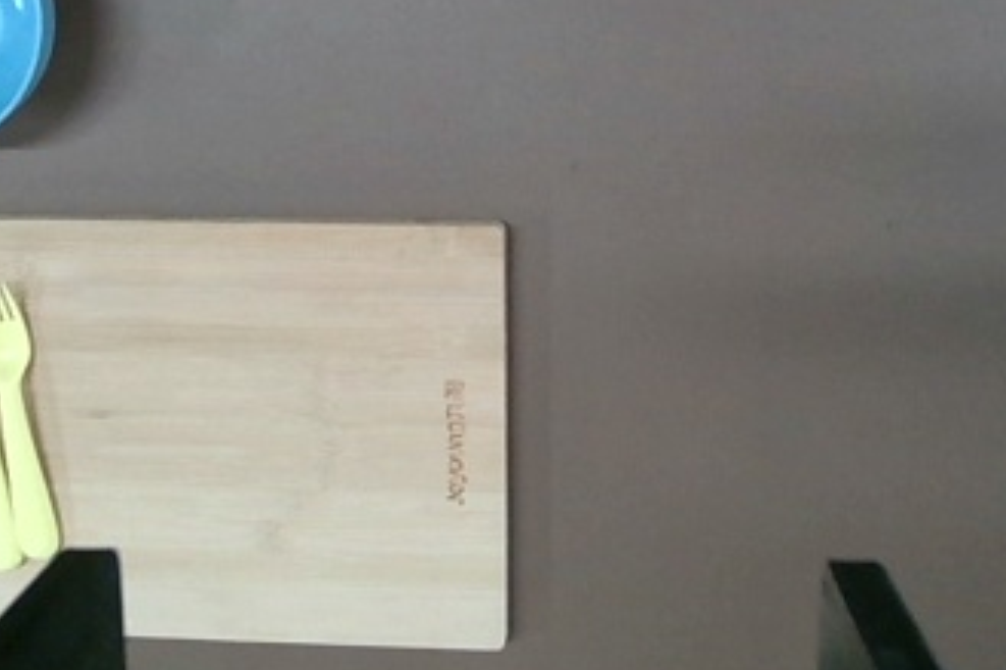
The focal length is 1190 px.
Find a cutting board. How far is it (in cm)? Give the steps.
Position in the image: (264, 396)
Edge pixels: (199, 638), (203, 222)
Span in the image = sqrt((203 - 199)**2 + (638 - 222)**2) = 416 px
Actual span ~ 23.8 cm
Distance from the camera = focal length * actual span / span in the image = 1190 * 23.8 / 416 = 68.1 cm
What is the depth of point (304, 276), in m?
0.631
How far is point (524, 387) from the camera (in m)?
0.645
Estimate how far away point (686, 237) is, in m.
0.629
